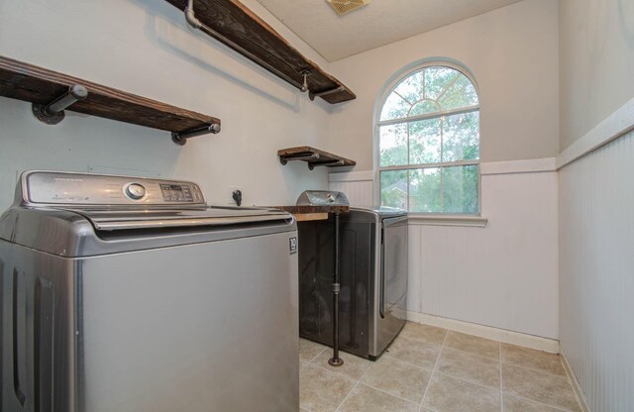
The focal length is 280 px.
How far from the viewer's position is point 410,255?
2598mm

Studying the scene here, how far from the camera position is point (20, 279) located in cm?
73

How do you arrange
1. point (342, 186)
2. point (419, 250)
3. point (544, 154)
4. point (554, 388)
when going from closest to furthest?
point (554, 388)
point (544, 154)
point (419, 250)
point (342, 186)

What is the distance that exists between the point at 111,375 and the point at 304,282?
1.67 metres

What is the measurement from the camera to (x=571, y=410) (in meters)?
1.47

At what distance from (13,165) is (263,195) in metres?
1.35

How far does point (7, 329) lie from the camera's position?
2.68ft

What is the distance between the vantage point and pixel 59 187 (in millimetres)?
968

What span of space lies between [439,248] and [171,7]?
2.56 meters

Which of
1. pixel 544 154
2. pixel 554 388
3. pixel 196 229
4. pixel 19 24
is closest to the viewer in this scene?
pixel 196 229

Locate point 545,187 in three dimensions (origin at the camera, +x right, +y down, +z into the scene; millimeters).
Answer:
(1679, -135, 2074)

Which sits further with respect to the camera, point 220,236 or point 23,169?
point 23,169

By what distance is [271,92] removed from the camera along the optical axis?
2297 mm

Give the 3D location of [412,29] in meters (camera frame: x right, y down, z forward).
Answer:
(0.85, -1.57, 2.50)

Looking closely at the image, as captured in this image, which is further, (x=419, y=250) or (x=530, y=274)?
(x=419, y=250)

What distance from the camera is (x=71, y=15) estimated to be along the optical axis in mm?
1196

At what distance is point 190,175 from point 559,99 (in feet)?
8.49

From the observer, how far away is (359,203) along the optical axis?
2.94 meters

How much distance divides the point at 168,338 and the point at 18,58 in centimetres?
122

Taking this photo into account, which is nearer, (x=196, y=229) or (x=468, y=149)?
(x=196, y=229)

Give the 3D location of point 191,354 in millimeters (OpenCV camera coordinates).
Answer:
(-348, 411, 783)

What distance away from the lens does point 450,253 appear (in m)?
2.42

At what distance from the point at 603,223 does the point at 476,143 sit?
4.21 ft
